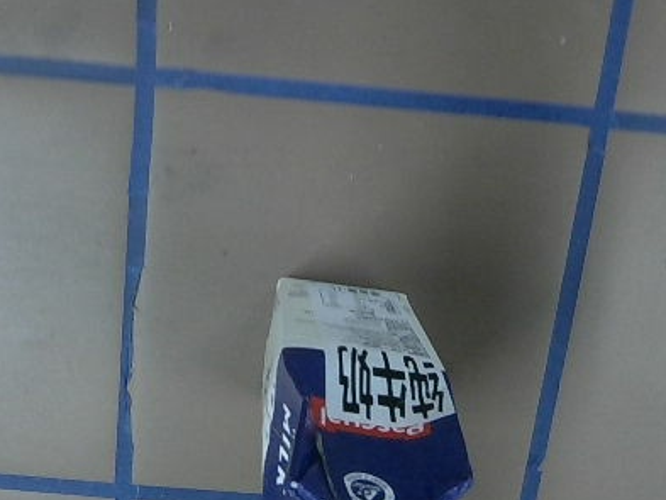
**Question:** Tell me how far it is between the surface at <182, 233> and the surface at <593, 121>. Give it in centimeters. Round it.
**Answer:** 22 cm.

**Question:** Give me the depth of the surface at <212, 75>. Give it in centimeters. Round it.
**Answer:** 40 cm.

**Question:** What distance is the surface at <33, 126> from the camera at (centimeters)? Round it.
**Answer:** 40 cm.

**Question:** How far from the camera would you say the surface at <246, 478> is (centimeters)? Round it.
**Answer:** 46 cm.

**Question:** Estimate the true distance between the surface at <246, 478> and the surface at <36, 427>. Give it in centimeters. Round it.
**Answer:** 12 cm.

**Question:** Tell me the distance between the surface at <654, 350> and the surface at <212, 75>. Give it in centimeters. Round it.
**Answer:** 29 cm.

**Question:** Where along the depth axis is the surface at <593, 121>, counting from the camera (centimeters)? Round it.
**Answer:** 42 cm.

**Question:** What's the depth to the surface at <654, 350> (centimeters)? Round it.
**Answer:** 45 cm.

